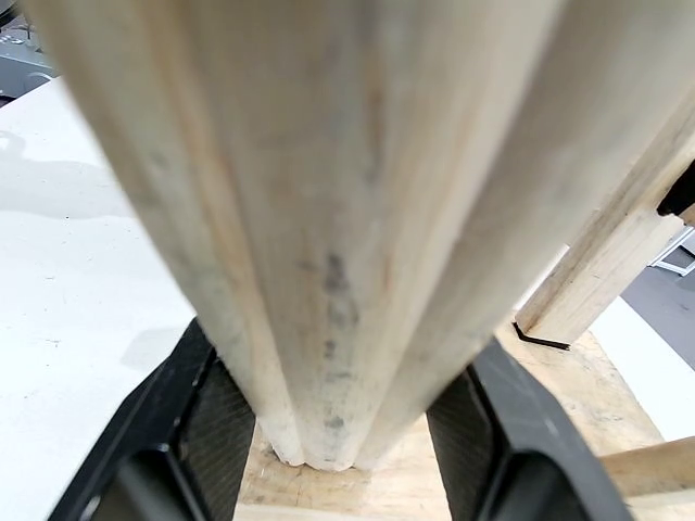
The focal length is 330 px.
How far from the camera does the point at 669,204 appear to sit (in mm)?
165

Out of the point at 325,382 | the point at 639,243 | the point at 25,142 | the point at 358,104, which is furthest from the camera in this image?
the point at 25,142

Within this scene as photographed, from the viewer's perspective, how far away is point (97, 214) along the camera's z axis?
8.36 inches

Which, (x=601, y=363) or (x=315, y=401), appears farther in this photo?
(x=601, y=363)

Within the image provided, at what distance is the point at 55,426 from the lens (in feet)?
0.39

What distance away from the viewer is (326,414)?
0.07 metres

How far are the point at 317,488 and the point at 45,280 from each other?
166mm

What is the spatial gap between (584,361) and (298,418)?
20.7cm

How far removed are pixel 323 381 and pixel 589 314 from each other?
0.22 m

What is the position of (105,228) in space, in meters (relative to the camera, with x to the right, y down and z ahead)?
(-0.148, -0.033, 0.205)

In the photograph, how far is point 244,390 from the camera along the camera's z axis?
2.68 inches

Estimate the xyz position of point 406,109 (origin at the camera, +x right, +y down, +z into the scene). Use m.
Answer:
(0.005, -0.015, 0.029)

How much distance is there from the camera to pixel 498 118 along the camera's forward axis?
30mm

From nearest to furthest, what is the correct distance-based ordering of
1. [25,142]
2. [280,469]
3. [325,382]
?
[325,382] → [280,469] → [25,142]

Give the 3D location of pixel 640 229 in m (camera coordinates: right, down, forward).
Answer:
(0.160, -0.028, 0.178)

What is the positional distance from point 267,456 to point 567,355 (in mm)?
190

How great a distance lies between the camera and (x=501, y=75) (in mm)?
28

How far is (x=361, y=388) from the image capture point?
0.06 m

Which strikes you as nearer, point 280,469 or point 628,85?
point 628,85

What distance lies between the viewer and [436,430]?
73 millimetres

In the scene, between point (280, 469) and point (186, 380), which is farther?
point (280, 469)

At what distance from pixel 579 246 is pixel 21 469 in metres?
0.27

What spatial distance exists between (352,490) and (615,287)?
0.20 meters
